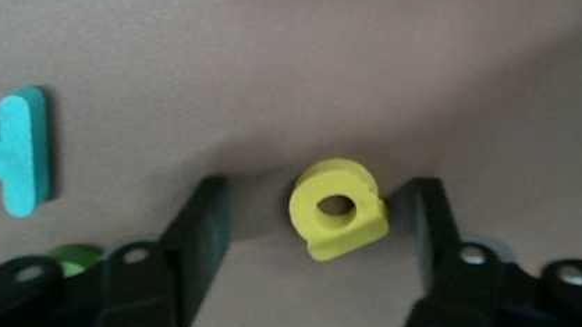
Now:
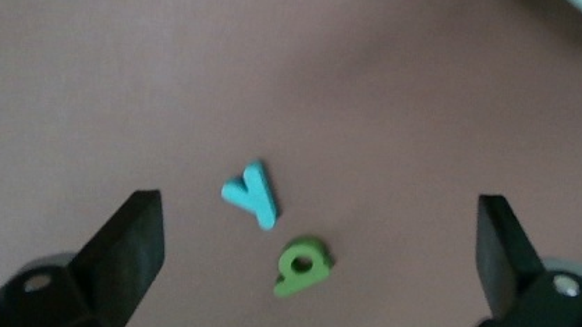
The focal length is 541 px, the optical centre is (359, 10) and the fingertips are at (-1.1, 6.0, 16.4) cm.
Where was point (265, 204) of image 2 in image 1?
[25, 170]
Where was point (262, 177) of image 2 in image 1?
[35, 120]
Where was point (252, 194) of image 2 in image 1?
[7, 145]
